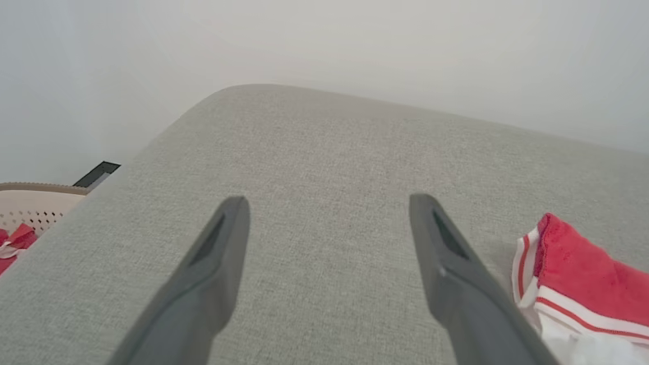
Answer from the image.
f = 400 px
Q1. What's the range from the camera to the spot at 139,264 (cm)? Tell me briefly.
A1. From the lens, the spot at 139,264 is about 29.4 cm away.

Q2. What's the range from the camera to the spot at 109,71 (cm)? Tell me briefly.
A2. From the lens, the spot at 109,71 is about 78.4 cm away.

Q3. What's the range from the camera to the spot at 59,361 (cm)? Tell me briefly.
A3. From the lens, the spot at 59,361 is about 24.5 cm away.

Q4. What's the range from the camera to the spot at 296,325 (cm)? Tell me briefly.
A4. From the lens, the spot at 296,325 is about 25.9 cm away.

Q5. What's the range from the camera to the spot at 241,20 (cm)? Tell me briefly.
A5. From the lens, the spot at 241,20 is about 65.6 cm away.

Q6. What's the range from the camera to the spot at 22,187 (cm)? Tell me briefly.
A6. From the lens, the spot at 22,187 is about 70.5 cm away.

